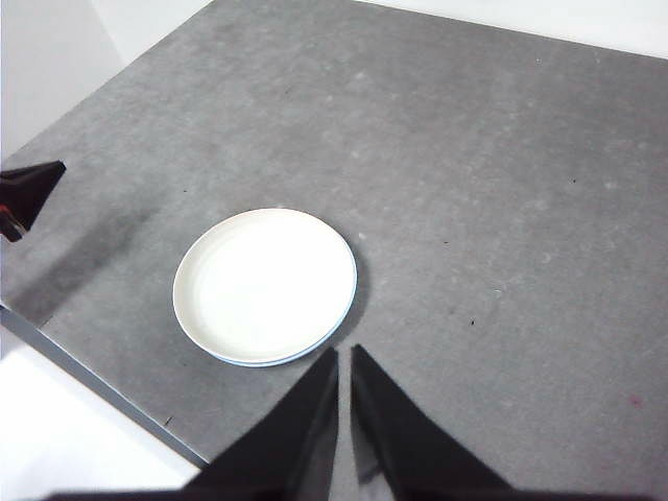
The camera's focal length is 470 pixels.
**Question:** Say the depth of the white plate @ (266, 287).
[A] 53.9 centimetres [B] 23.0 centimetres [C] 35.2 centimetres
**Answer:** [A] 53.9 centimetres

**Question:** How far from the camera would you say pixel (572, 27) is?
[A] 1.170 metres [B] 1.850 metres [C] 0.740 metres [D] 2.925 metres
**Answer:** [C] 0.740 metres

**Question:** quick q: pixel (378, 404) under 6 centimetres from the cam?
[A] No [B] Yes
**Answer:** [A] No

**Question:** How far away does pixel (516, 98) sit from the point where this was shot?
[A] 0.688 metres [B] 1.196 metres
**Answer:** [A] 0.688 metres

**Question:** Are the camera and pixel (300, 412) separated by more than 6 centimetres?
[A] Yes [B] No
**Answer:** [A] Yes

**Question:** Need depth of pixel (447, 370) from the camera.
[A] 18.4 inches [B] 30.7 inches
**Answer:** [A] 18.4 inches

